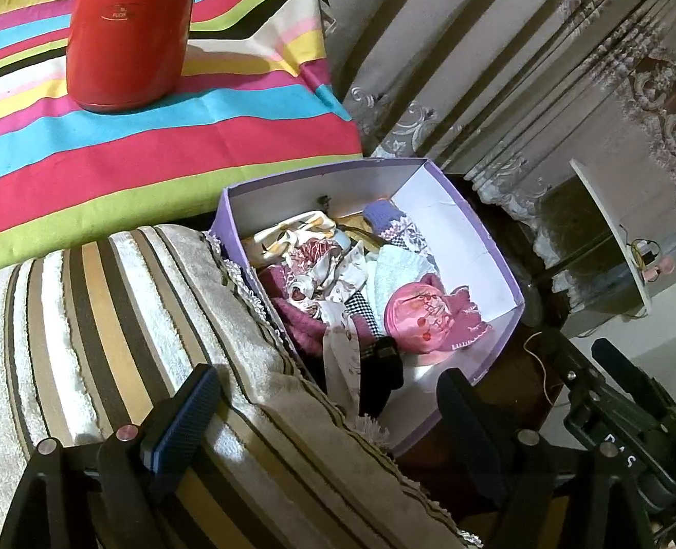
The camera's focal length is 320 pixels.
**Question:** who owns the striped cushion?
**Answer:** Can't tell who owns it from a photo.

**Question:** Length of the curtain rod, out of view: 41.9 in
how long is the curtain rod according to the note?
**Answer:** The note gives the curtain rod as 41.9 in long.

**Question:** Can you tell me whether the purple-edged cardboard box seen at (477, 241) or the round pink pouch seen at (413, 313) is closer to the camera?
**Answer:** Looks like the round pink pouch.

**Question:** Depth-wise, how much farther is the bright striped cloth seen at (76, 154) than the striped cushion seen at (76, 328)?
**Answer:** It's 0.083 m farther away.

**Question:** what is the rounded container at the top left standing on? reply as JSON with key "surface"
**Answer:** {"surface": "multicoloured striped cloth"}

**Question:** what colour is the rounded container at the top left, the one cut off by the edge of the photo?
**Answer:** It's red.

